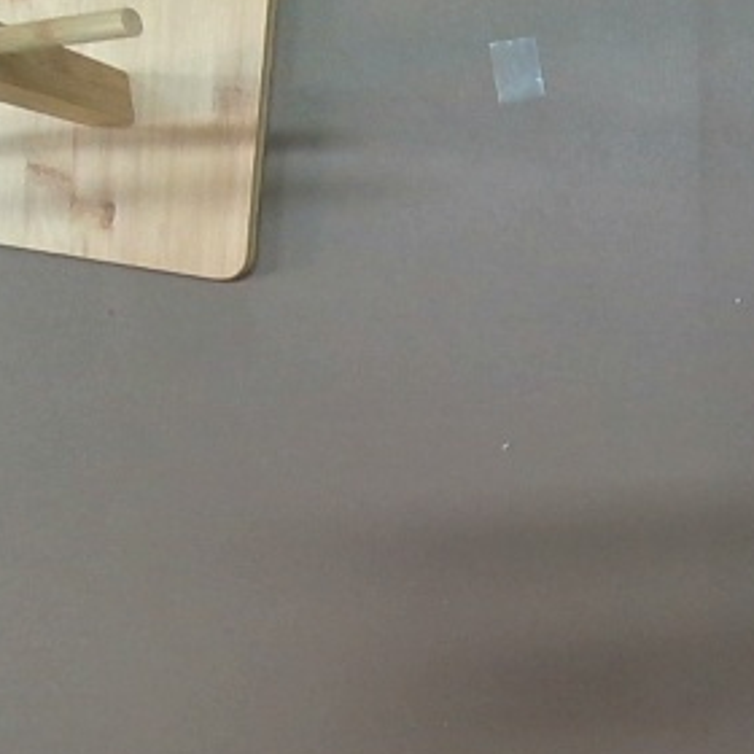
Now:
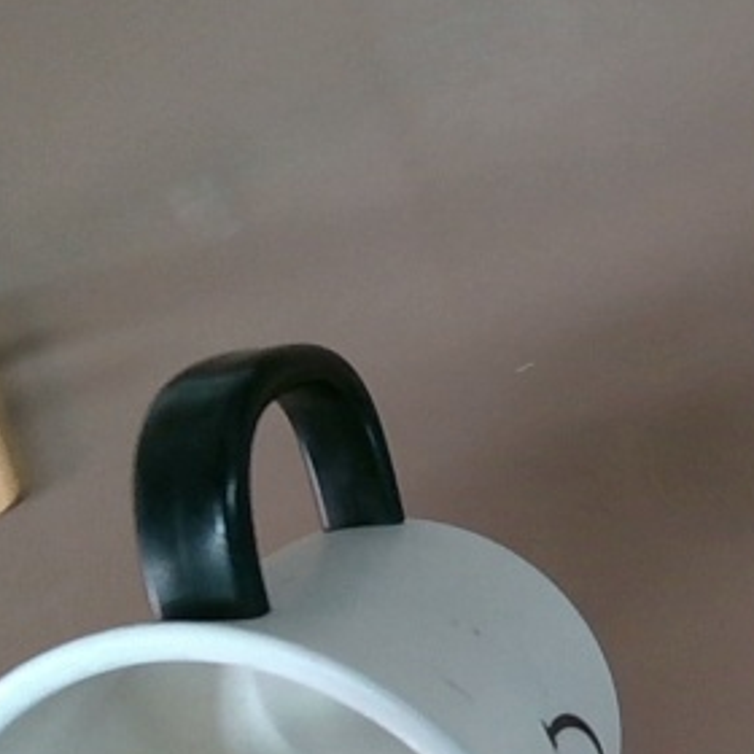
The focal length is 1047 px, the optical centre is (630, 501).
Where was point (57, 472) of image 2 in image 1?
[287, 260]
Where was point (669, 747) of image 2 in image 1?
[743, 702]
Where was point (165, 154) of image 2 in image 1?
[497, 12]
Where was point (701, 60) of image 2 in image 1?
out of view
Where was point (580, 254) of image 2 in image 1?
out of view
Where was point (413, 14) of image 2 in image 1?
out of view
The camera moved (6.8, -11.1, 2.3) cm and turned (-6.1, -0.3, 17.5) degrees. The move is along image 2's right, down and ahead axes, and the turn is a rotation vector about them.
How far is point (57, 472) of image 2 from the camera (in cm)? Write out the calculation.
Same point in image 1: (287, 260)
Lens distortion: small
Without the rotation = (287, 260) rotated by (6.1, 0.3, -17.5) degrees = (209, 260)
Shift in y = 260 − 472 = -212 px
Pixels from centre = 260 − 501 = -241 px
Depth = (focal length × move down − pixels from centre × move ahead) / shift = (1047 × (-11.1) − (-241) × 2.3) / (-212) = (-11621.7 − (-554.3)) / (-212) = -11067.4 / (-212) = 52.2 cm
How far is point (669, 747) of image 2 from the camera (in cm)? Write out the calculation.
Same point in image 1: (743, 702)
Lens distortion: small
Without the rotation = (743, 702) rotated by (6.1, 0.3, -17.5) degrees = (785, 547)
Shift in y = 547 − 747 = -200 px
Pixels from centre = 547 − 501 = 46 px
Depth = (focal length × move down − pixels from centre × move ahead) / shift = (1047 × (-11.1) − 46 × 2.3) / (-200) = (-11621.7 − 105.8) / (-200) = -11727.5 / (-200) = 58.6 cm
